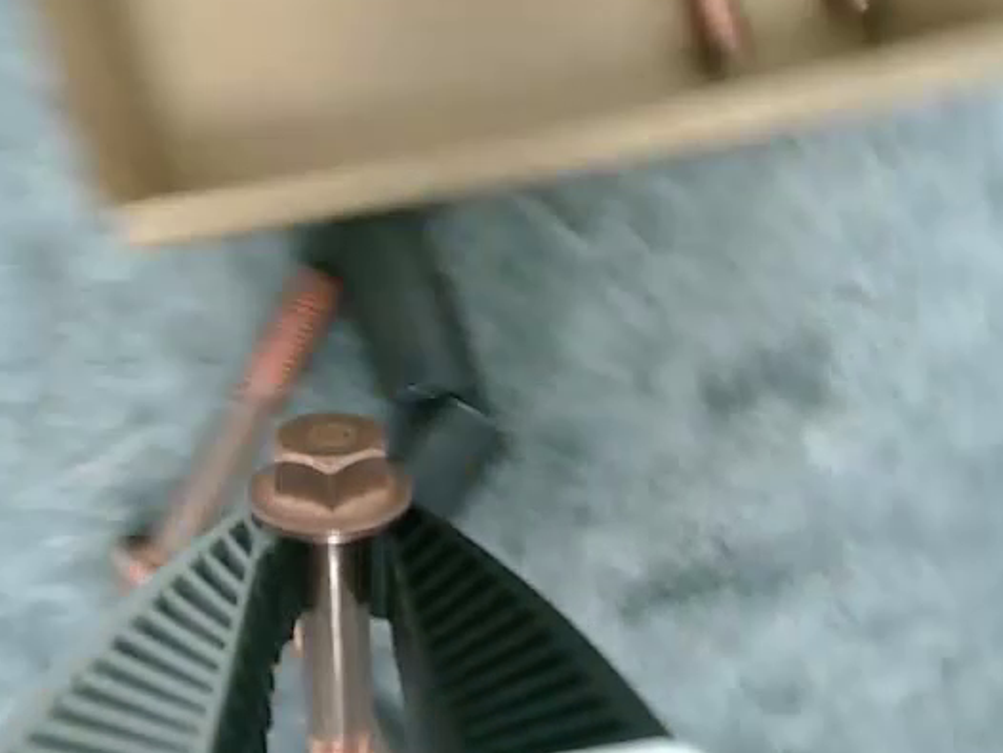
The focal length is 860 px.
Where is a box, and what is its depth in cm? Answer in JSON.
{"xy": [262, 90], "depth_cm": 16.1}
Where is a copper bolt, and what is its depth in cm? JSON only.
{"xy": [330, 490], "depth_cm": 11.2}
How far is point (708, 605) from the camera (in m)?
0.180
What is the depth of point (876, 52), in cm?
16.7
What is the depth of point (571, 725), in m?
0.084
